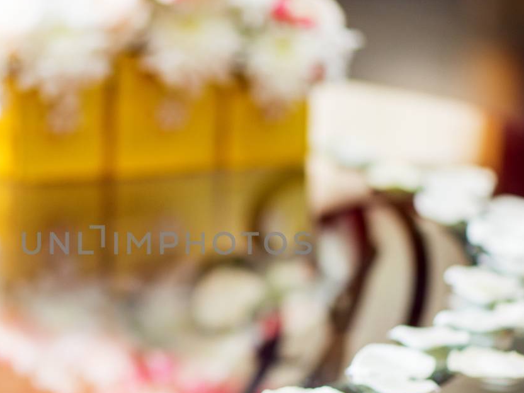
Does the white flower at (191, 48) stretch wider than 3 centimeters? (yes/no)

Yes.

